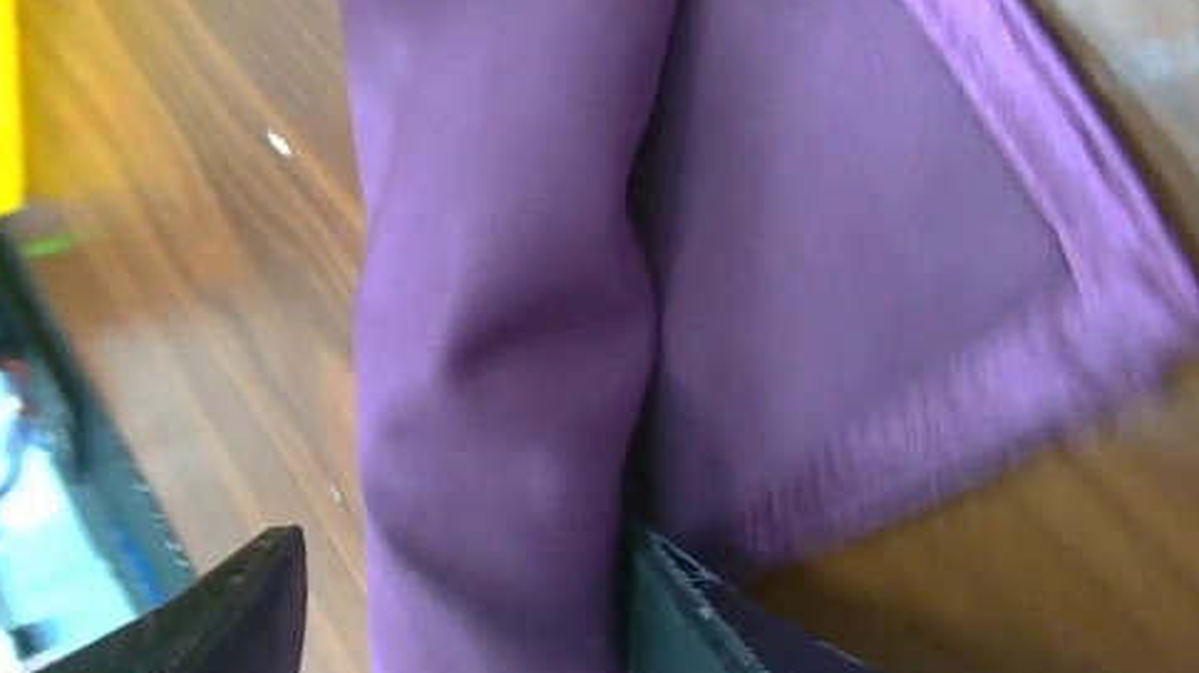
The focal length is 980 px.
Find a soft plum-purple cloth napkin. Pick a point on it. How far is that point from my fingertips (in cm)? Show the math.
Where the fingertips would meet: at (457, 545), depth ≈ 14.9 cm
Soft plum-purple cloth napkin: at (753, 199), depth ≈ 12.1 cm
Forward = object depth - fingertip depth = 12.1 - 14.9 = -2.8 cm
Right of the fingertips ≈ 3.7 cm
Down from the fingertips ≈ -4.6 cm
Distance = √(forward² + right² + down²) = √((-2.8)² + 3.7² + (-4.6)²) = 6.5 cm
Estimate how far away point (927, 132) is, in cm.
10.1
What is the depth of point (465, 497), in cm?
13.4
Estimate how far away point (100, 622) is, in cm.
57.5
